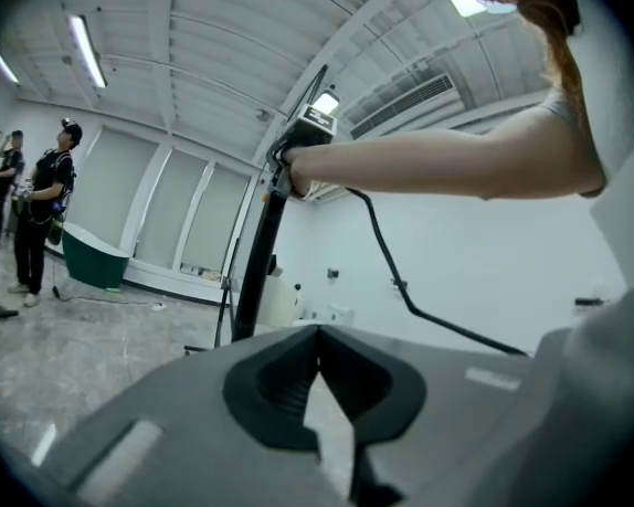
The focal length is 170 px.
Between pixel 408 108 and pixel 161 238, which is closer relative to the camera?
pixel 408 108

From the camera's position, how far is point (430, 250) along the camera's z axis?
139.2 cm

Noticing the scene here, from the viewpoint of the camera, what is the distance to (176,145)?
6.170 feet

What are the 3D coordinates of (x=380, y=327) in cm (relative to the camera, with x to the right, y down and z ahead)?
(64.2, 74.9, 156.9)

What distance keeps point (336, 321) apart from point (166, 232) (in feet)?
8.86

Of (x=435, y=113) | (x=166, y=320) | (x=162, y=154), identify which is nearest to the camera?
(x=435, y=113)

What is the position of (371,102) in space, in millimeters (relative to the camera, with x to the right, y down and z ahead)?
(552, -1458, 1227)

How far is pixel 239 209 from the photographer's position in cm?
260.2

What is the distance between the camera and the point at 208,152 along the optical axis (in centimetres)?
220.9

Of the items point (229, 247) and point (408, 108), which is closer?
point (408, 108)

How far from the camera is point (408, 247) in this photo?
1.58m

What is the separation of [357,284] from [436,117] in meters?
1.93

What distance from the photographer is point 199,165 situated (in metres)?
2.19

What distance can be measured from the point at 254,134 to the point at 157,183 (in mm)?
1739

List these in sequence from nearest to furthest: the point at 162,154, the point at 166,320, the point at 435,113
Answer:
1. the point at 435,113
2. the point at 166,320
3. the point at 162,154

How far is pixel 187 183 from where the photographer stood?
2.11 meters

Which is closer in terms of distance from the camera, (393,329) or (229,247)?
(393,329)

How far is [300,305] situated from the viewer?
2462 millimetres

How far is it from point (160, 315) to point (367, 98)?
122.30 inches

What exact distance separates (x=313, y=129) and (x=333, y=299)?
2170 mm

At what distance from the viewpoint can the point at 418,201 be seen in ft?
5.25

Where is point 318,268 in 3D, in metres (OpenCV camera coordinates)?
(0.028, 0.249, 2.664)

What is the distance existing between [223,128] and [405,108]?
7.773 feet
